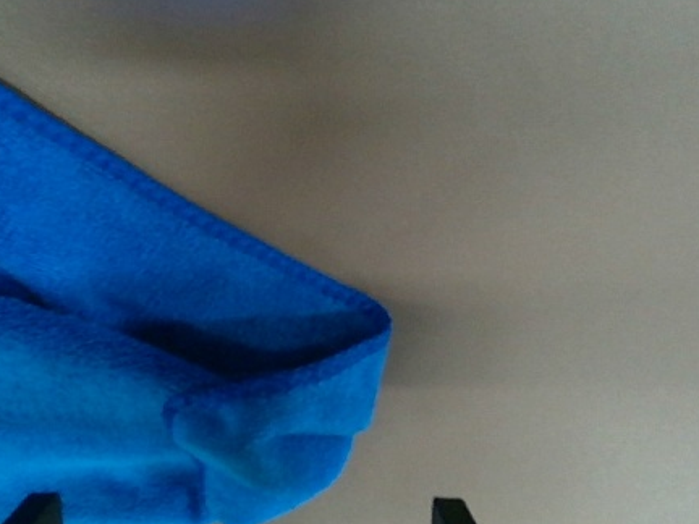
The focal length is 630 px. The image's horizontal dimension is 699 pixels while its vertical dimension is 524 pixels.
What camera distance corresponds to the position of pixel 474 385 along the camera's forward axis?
0.21m

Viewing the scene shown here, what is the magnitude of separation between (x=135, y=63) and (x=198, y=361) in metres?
0.09

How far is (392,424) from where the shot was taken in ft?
0.71

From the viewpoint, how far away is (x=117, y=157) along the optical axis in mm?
153

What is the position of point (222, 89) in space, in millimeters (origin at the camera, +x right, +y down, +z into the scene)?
(-31, -42, 150)

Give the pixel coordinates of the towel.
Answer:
(256,426)

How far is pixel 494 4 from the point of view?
15.2 cm

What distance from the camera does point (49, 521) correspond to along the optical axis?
0.14 meters

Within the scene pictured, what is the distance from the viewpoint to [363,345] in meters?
0.17

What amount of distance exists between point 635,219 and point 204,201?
0.12 m

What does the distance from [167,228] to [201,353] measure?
0.04 m

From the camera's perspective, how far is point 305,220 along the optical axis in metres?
0.17

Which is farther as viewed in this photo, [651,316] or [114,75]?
[651,316]

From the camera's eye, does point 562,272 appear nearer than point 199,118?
No

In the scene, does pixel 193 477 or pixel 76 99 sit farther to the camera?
pixel 193 477

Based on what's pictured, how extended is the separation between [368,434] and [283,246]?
0.08 m

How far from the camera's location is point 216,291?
0.18 metres

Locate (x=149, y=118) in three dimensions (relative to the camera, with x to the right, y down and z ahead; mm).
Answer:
(-49, -35, 150)
